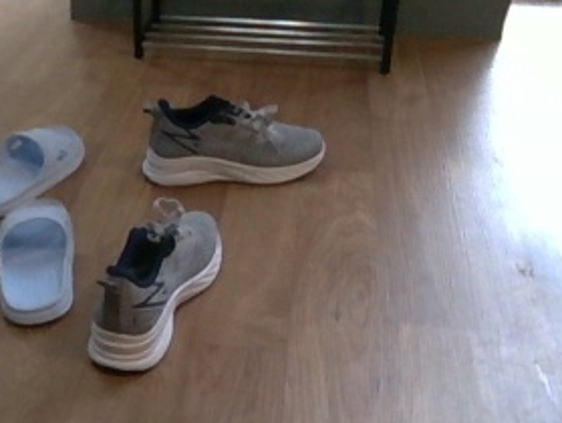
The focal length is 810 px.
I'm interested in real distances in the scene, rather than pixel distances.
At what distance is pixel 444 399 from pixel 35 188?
0.626 m

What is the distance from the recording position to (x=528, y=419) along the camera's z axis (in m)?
0.817

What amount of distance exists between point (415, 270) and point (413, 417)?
26.3 cm

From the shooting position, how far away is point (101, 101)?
4.644 feet

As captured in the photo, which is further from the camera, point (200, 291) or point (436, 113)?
point (436, 113)

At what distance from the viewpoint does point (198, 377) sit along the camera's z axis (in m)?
0.825

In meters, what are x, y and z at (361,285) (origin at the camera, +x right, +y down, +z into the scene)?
(0.095, 0.090, 0.993)

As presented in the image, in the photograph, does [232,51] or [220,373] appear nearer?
[220,373]

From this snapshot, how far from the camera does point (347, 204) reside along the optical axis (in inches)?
45.94

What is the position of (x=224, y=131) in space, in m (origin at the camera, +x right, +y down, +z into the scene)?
(-0.083, -0.114, 1.163)

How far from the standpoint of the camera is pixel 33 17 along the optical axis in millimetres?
1817

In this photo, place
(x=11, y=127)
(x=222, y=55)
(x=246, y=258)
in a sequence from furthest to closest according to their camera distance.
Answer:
(x=222, y=55) → (x=11, y=127) → (x=246, y=258)

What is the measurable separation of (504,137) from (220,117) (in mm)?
516

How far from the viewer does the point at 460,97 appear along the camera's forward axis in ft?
5.084

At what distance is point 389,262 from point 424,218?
0.134 meters

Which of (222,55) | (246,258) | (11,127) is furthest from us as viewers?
(222,55)

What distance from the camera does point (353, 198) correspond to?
3.892 feet

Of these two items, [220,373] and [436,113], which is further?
[436,113]

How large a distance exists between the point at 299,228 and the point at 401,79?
618mm

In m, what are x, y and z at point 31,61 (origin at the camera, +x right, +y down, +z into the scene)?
(-0.502, -0.303, 1.578)

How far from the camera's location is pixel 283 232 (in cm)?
108.4

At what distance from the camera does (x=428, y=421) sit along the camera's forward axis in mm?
800

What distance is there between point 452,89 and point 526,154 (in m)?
0.278
